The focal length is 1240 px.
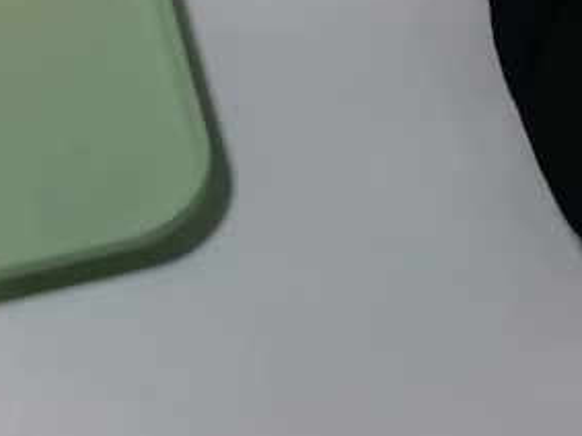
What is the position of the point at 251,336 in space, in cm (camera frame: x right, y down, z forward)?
(-1.2, 3.7, 39.2)

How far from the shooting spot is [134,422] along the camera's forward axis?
378 millimetres

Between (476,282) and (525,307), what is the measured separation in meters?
0.017

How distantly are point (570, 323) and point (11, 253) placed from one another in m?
0.178

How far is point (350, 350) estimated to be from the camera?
1.280ft

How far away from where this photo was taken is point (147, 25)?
1.435 ft

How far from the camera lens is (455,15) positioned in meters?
0.439

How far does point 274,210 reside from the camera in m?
0.407

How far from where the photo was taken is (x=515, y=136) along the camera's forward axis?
0.416 m

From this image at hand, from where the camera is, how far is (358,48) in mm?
435

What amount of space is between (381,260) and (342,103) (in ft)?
0.193

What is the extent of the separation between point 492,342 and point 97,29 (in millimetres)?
174

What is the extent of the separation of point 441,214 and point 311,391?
2.91 inches

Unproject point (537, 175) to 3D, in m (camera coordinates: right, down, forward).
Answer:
(0.080, -0.014, 0.409)

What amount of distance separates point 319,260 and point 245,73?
0.077 m

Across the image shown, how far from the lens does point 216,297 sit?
0.398m

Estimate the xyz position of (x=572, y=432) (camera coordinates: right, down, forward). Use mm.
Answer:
(84, 64, 375)

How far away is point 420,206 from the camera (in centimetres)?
41.1
